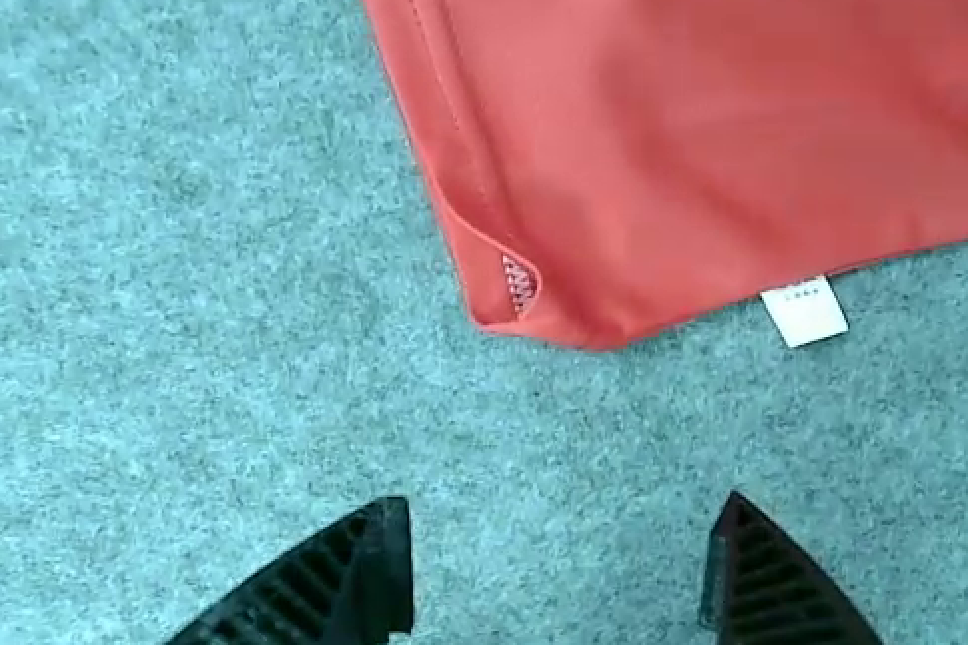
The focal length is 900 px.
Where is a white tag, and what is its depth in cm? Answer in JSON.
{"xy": [807, 312], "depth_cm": 22.0}
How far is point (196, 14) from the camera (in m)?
0.202
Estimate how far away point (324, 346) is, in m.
0.223
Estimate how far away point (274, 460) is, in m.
0.231
